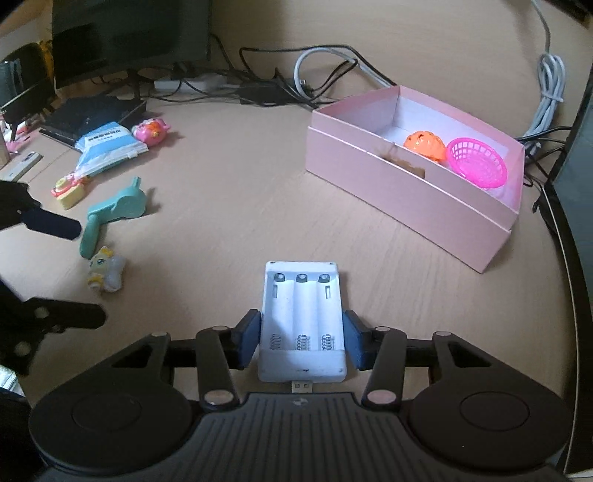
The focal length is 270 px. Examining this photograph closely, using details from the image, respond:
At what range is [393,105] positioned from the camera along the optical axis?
1.064ft

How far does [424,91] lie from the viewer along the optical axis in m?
0.33

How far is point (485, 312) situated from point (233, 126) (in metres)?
0.36

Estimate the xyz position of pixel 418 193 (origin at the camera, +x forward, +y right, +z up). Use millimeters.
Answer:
(198, 91, 50)

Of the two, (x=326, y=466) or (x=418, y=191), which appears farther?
(x=418, y=191)

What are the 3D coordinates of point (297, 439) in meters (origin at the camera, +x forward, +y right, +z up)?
(0.046, -0.001, -0.035)

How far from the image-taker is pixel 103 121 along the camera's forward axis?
0.32 meters

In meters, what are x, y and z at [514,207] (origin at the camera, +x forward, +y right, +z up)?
(0.174, 0.172, 0.041)

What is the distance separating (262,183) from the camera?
258 millimetres

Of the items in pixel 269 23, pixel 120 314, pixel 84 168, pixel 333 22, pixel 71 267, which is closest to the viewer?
pixel 120 314

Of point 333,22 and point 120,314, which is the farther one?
point 333,22

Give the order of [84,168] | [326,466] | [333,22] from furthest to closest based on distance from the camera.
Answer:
1. [333,22]
2. [84,168]
3. [326,466]

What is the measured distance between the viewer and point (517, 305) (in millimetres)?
178

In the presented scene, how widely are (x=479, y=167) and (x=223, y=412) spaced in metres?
0.33

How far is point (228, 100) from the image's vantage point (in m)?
0.41

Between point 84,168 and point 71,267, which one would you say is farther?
point 84,168

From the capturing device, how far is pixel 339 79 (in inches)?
15.15

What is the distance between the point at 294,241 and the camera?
213 millimetres

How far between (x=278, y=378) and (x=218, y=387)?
7.0 cm

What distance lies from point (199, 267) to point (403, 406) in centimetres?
17.4

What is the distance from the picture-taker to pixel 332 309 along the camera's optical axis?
146mm

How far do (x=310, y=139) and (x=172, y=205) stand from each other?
5.60 inches

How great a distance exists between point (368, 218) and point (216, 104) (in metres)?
0.34
